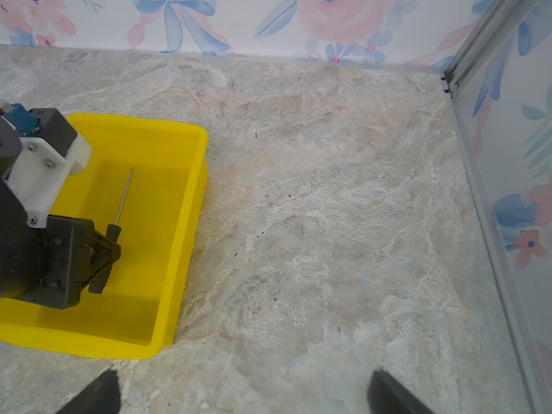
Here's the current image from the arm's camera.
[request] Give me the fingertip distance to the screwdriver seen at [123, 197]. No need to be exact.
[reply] Estimated at 33cm.
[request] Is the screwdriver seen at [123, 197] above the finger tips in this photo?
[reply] Yes.
